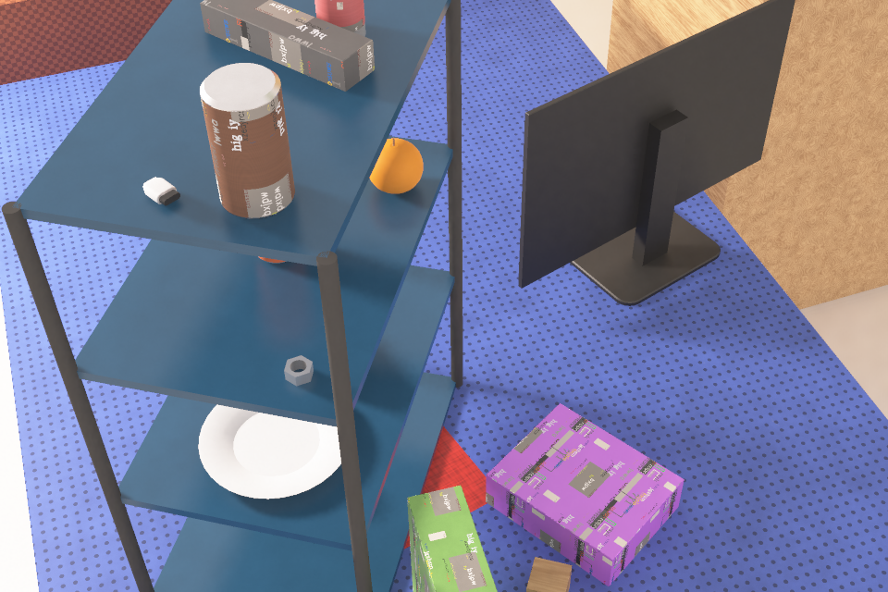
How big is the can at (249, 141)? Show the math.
True size ≈ 13.3 cm
Edges: (235, 64), (263, 218)
Size in the image = √((263 − 235)² + (218 − 64)²) = 157 px
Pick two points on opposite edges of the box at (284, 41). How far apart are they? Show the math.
True size ≈ 5.7 cm
Edges: (276, 62), (297, 10)
Size in the image = √((297 − 276)² + (62 − 10)²) = 56 px
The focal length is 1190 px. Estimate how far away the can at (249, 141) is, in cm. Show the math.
Depth = focal length × true size / size in the image = 1190 × 13.3 / 157 = 100.8 cm
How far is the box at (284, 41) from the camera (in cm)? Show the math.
Depth = focal length × true size / size in the image = 1190 × 5.7 / 56 = 121.1 cm
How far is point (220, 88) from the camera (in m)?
0.968
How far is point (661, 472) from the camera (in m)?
1.570
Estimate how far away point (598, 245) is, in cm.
186.4
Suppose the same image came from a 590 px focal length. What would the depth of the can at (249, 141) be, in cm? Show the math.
Depth = focal length × true size / size in the image = 590 × 13.3 / 157 = 50.0 cm
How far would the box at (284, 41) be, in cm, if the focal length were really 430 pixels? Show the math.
Depth = focal length × true size / size in the image = 430 × 5.7 / 56 = 43.8 cm
